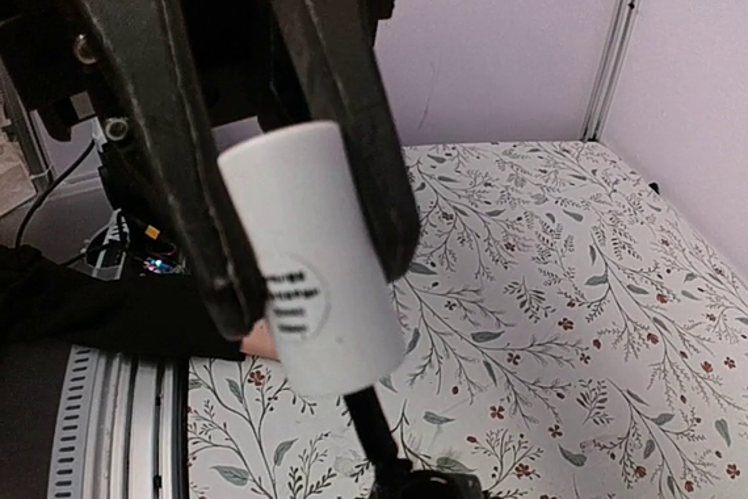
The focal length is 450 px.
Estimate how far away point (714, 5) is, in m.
0.483
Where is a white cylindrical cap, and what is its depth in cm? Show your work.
Pixel: (333, 323)
Edge pixels: (274, 132), (354, 390)
Apparent size = √((354 - 274)² + (390 - 132)²) = 270 px
Physical size ≈ 3.0 cm
Distance = focal length × physical size / apparent size = 450 × 3.0 / 270 = 5.0 cm
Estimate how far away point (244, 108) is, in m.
0.101
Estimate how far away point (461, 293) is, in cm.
47.2
